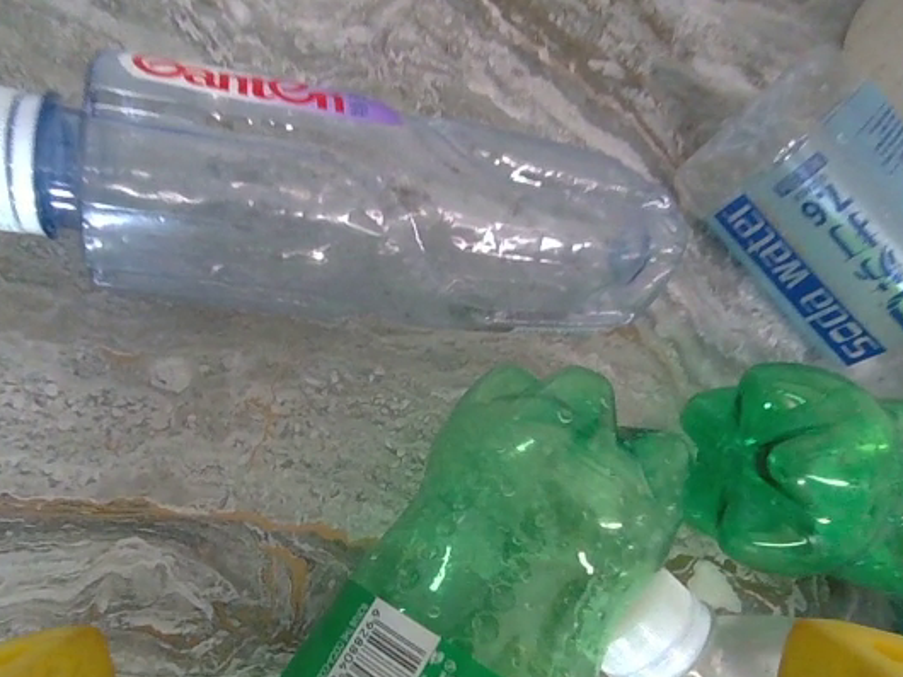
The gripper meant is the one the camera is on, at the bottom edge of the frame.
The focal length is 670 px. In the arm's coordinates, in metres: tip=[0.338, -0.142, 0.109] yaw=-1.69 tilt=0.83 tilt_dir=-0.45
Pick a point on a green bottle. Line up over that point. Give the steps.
Green bottle: pixel (476, 597)
Spot straight below the gripper: (374, 656)
Offset right in the image ≈ 0.019 m
Offset up in the image ≈ 0.011 m
Image right, in the arm's axes = (cos(yaw), sin(yaw)) = (cos(-1.69), sin(-1.69)) = (-0.119, -0.993)
Image up, in the arm's axes = (-sin(yaw), cos(yaw)) = (0.993, -0.119)
Move = offset right * image right + offset up * image up = 0.019 * (-0.119, -0.993) + 0.011 * (0.993, -0.119) = (0.009, -0.020) m
Target = tip + move = (0.338, -0.142) + (0.009, -0.020) = (0.347, -0.162) m
Distance to move = sqrt(0.009^2 + (-0.020)^2) = 0.022 m
Already lined up (within 0.02 m)? 0.022 >= 0.02, so no
